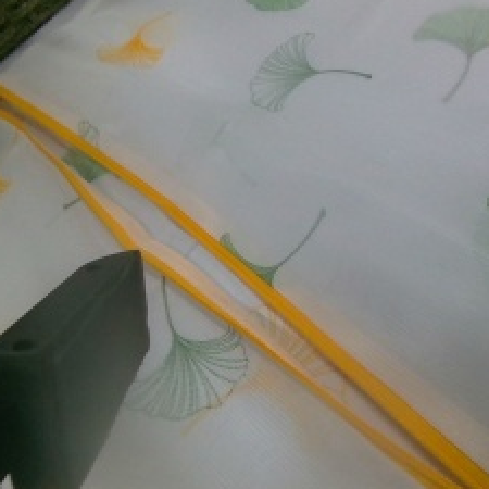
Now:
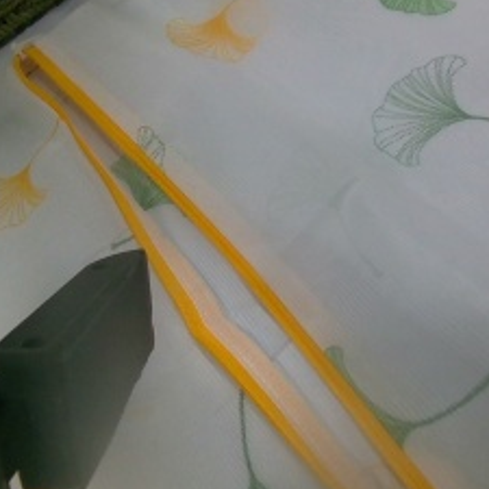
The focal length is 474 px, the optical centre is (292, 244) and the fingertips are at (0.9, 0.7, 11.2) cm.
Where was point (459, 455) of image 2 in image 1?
[309, 279]
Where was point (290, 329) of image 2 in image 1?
[196, 233]
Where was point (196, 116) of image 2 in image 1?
[122, 108]
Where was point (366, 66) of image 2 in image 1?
[245, 52]
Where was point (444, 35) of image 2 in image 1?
[300, 21]
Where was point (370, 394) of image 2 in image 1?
[249, 258]
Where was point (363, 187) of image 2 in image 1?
[244, 132]
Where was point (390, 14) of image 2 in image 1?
[262, 14]
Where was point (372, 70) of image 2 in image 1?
[249, 54]
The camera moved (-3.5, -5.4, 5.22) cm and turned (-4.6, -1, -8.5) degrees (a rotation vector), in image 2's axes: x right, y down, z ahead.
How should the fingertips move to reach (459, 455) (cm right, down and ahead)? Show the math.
Same point in image 1: (309, 279)
Lens distortion: small
With the camera's turn undone = (309, 279) rotated by (4.6, 1, 8.5) degrees = (315, 244)
Disparity in y = 244 - 455 = -211 px
Pixels from centre = 244 - 244 = 0 px
Depth = (focal length × move down - pixels from centre × move ahead) / disparity = (474 × (-5.4) - 0 × 5.22) / (-211) = (-2559.6 - 0) / (-211) = -2559.6 / (-211) = 12.1 cm
Right of the camera = (x - centre x) × depth / focal length = (459 - 292) × 12.1 / 474 = 4.3 cm
Down from the camera = (y - centre y) × depth / focal length = (455 - 244) × 12.1 / 474 = 5.4 cm
Offset = (right, down, depth) - fingertips = (4.3, 5.4, 12.1) - (0.9, 0.7, 11.2) = (3.4, 4.7, 0.9) cm
Between the fingers? no
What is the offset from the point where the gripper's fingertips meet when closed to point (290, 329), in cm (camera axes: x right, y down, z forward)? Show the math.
Same point in image 1: (196, 233)
Lens distortion: small
With the camera's turn undone = (196, 233) rotated by (4.6, 1, 8.5) degrees = (209, 181)
Disparity in y = 181 - 329 = -148 px
Pixels from centre = 181 - 244 = -63 px
Depth = (focal length × move down - pixels from centre × move ahead) / disparity = (474 × (-5.4) - (-63) × 5.22) / (-148) = (-2559.6 - (-328.86)) / (-148) = -2230.74 / (-148) = 15.1 cm
Right of the camera = (x - centre x) × depth / focal length = (290 - 292) × 15.1 / 474 = -0.1 cm
Down from the camera = (y - centre y) × depth / focal length = (329 - 244) × 15.1 / 474 = 2.7 cm
Offset = (right, down, depth) - fingertips = (-0.1, 2.7, 15.1) - (0.9, 0.7, 11.2) = (-1.0, 2.0, 3.9) cm
Between the fingers? no
